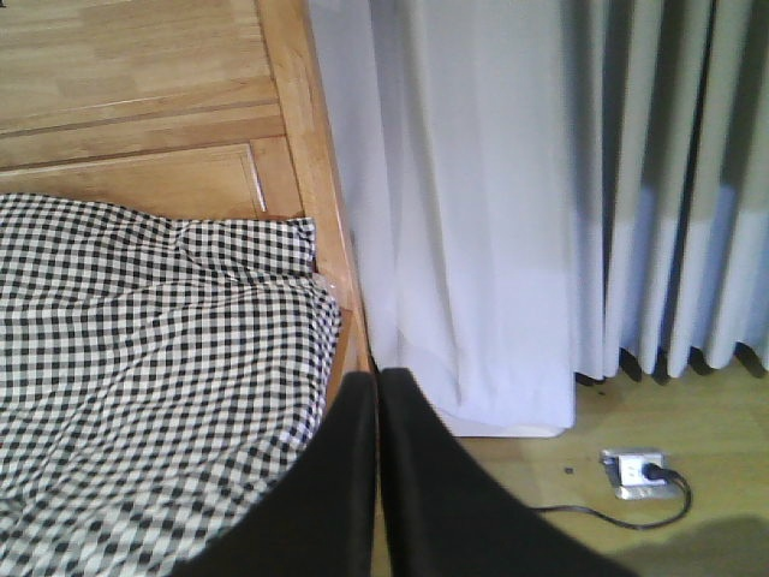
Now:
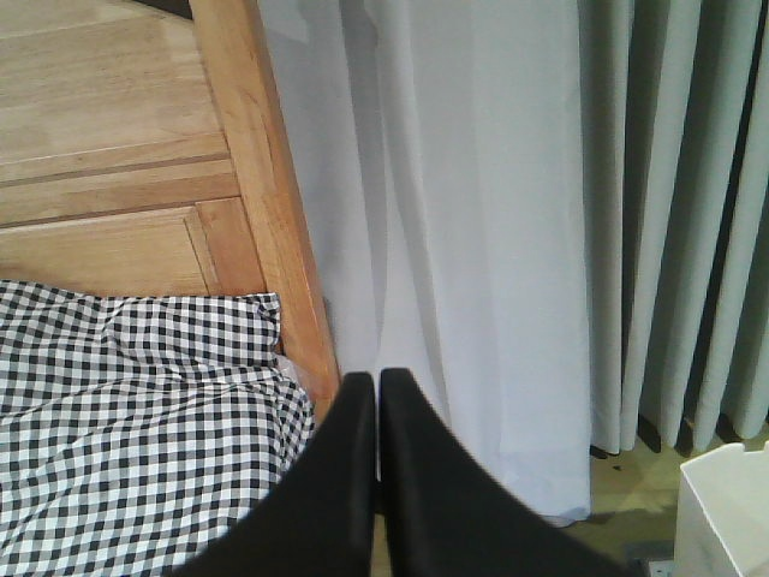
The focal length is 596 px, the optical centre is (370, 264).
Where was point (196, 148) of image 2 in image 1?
[252, 94]
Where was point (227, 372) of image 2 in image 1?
[273, 278]
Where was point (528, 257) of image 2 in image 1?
[519, 194]
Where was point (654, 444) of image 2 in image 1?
[634, 374]
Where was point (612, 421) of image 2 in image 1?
[595, 349]
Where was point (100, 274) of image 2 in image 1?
[170, 200]
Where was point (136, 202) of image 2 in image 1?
[202, 139]
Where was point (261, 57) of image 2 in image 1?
[305, 20]
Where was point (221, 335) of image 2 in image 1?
[268, 250]
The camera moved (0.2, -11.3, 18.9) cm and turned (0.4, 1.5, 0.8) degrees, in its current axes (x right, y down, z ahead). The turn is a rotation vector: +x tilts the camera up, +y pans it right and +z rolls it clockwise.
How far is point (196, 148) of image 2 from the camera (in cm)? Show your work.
Same point in image 1: (252, 94)
Lens distortion: small
Without the rotation = (252, 94) rotated by (-0.4, -1.5, -0.8) degrees = (234, 99)
Shift in y = 99 − 148 = -49 px
Pixels from centre = 99 − 264 = -165 px
Depth = (focal length × move down − pixels from centre × move ahead) ÷ shift = (596 × (-11.3) − (-165) × 18.9) ÷ (-49) = (-6734.8 − (-3118.5)) ÷ (-49) = -3616.3 ÷ (-49) = 73.8 cm
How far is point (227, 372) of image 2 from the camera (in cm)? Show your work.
Same point in image 1: (273, 278)
Lens distortion: small
Without the rotation = (273, 278) rotated by (-0.4, -1.5, -0.8) degrees = (257, 284)
Shift in y = 284 − 372 = -88 px
Pixels from centre = 284 − 264 = 20 px
Depth = (focal length × move down − pixels from centre × move ahead) ÷ shift = (596 × (-11.3) − 20 × 18.9) ÷ (-88) = (-6734.8 − 378) ÷ (-88) = -7112.8 ÷ (-88) = 80.8 cm
